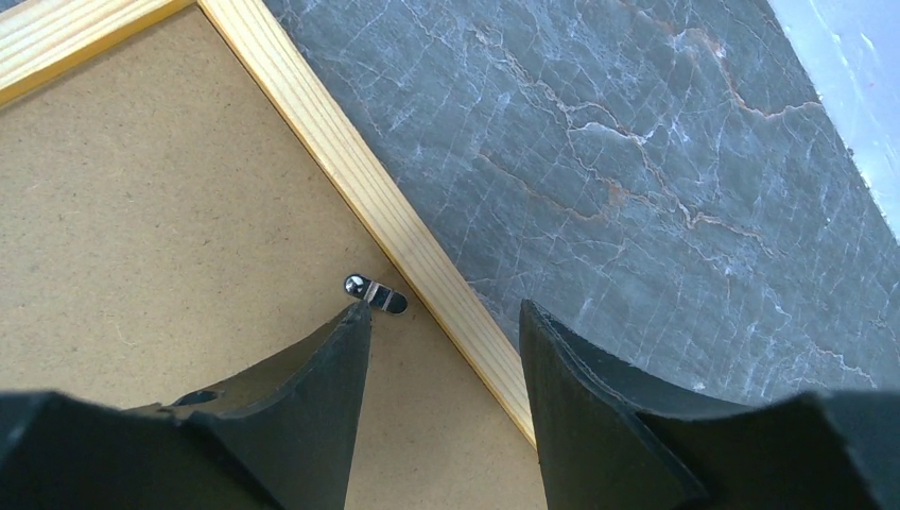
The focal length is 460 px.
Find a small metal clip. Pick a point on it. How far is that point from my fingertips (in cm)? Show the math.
Where the fingertips would meet: at (444, 309), depth ≈ 14.9 cm
Small metal clip: at (361, 287), depth ≈ 15.5 cm
Forward = object depth - fingertip depth = 15.5 - 14.9 = 0.6 cm
Right of the fingertips ≈ -2.8 cm
Down from the fingertips ≈ -0.7 cm
Distance = sqrt(forward^2 + right^2 + down^2) = sqrt(0.6^2 + (-2.8)^2 + (-0.7)^2) = 2.9 cm
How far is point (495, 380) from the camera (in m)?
0.167
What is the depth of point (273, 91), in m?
0.135
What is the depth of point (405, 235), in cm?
15.3
